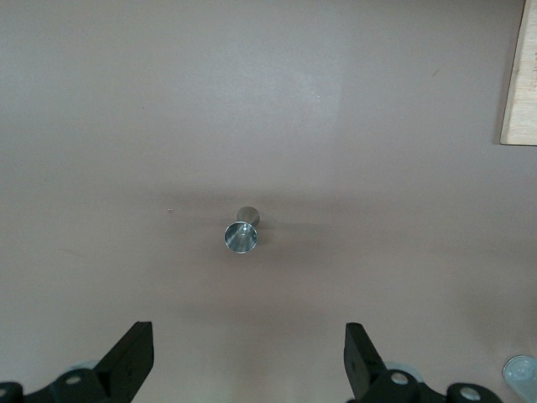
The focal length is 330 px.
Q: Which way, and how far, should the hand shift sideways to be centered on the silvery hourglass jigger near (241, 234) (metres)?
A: 0.034 metres to the left
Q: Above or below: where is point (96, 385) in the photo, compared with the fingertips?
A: below
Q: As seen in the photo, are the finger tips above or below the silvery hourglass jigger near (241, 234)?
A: below
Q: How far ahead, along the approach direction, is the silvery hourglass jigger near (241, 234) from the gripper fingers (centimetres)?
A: 31.0 centimetres
